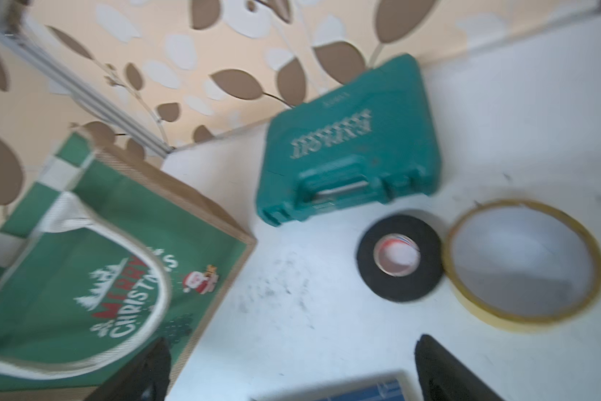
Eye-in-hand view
- In the real world, how wide is the green tool case at x=352, y=151? Reply in plain English.
- The green tool case at x=352, y=151: about 23.3 cm.
- Please tell me the depth of the black tape roll at x=403, y=230 as seen from the camera. Reply in plain English.
- Estimated at 26.5 cm.
